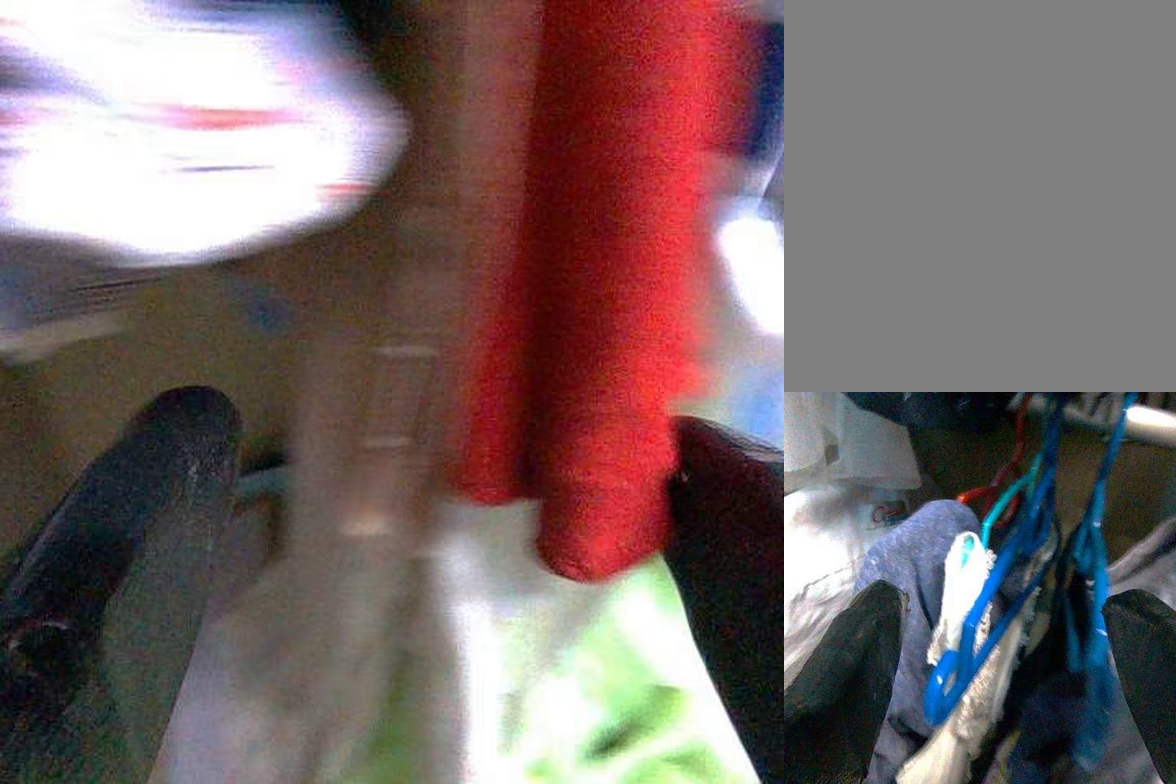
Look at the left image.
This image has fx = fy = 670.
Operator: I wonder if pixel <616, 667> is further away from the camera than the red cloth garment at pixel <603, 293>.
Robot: yes
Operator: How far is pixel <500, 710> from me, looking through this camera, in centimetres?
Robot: 20.7 centimetres
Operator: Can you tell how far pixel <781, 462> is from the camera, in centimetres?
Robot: 7.8 centimetres
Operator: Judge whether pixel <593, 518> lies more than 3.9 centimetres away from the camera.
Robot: yes
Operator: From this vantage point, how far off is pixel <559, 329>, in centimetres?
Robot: 8.2 centimetres
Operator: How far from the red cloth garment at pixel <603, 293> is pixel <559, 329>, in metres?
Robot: 0.007 metres
